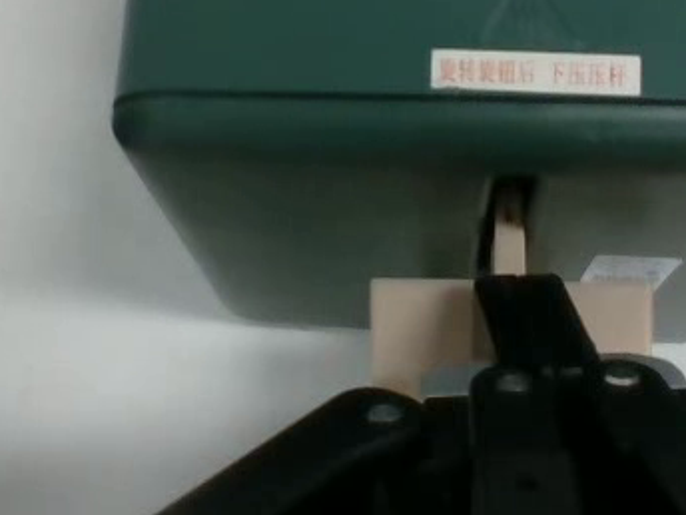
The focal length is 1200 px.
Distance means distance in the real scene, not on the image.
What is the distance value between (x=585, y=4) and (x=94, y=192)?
0.20 meters

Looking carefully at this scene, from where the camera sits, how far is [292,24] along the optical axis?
0.18 metres

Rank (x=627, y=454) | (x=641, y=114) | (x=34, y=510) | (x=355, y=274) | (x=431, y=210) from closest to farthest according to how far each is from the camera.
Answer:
(x=627, y=454) < (x=641, y=114) < (x=431, y=210) < (x=355, y=274) < (x=34, y=510)

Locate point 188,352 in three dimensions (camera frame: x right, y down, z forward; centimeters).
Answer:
(-4.3, 2.6, 33.4)

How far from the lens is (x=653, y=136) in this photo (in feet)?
0.58

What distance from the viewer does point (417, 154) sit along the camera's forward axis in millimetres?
181

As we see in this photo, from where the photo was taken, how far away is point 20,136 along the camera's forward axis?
354 millimetres

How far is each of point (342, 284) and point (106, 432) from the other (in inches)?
3.86

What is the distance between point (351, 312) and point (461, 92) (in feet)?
0.42

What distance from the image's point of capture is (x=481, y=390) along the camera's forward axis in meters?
0.15

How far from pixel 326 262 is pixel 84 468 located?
11.7cm

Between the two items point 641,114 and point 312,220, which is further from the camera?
point 312,220

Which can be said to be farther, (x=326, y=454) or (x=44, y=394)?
(x=44, y=394)

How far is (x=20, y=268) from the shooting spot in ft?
1.12

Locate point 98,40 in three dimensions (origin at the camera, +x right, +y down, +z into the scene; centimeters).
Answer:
(-7.4, -6.6, 36.2)

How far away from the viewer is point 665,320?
28.7 centimetres

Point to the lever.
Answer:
(409, 322)

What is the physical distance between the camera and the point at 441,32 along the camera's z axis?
0.18 meters
